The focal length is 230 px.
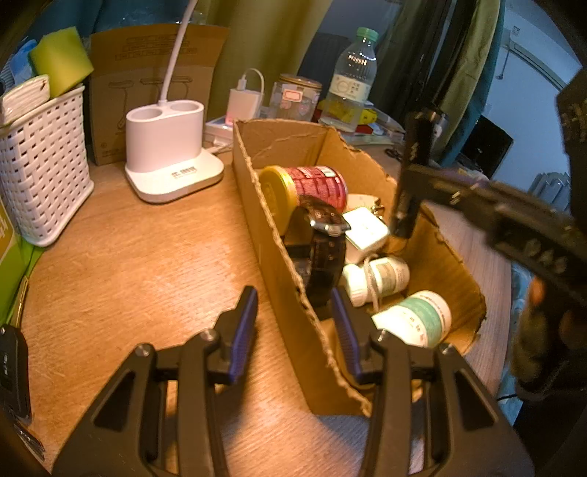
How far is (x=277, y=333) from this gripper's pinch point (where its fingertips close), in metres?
0.030

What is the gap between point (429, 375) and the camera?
6.2cm

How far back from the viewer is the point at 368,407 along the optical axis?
0.061 meters

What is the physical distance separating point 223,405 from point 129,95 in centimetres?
30.0

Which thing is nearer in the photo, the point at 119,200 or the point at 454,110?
the point at 119,200

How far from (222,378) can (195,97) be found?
287 millimetres

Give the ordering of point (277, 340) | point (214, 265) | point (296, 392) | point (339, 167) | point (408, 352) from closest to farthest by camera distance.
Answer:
point (408, 352) → point (296, 392) → point (277, 340) → point (214, 265) → point (339, 167)

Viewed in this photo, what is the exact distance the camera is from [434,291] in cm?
14.8

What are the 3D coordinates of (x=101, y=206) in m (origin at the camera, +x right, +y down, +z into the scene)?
(-0.184, -0.030, 0.161)

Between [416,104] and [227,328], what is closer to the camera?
[227,328]

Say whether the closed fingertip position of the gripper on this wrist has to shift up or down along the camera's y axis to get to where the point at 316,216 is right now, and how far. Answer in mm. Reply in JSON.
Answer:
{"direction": "up", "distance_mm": 46}

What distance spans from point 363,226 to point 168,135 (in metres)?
0.200

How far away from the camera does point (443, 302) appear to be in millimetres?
121

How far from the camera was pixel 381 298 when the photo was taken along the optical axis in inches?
6.51

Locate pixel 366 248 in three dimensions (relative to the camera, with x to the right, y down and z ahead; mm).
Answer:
(52, 8, 150)

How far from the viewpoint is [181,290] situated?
5.43 inches

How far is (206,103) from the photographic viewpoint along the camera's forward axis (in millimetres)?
236

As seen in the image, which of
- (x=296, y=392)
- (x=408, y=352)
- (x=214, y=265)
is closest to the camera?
(x=408, y=352)

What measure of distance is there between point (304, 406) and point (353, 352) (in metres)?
0.070

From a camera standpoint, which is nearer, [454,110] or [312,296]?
[312,296]

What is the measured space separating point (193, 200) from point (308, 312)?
16.5 centimetres

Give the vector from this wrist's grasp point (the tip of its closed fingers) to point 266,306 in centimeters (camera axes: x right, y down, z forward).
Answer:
(-1.7, 1.3, 1.8)

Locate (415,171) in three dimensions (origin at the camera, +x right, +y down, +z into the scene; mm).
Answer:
(74, -38, 115)

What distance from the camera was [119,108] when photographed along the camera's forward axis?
0.557ft

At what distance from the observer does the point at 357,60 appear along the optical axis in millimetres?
243

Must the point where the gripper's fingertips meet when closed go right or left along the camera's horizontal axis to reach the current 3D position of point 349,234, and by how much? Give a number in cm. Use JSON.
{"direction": "right", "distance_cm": 4.0}

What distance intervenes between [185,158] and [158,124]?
57mm
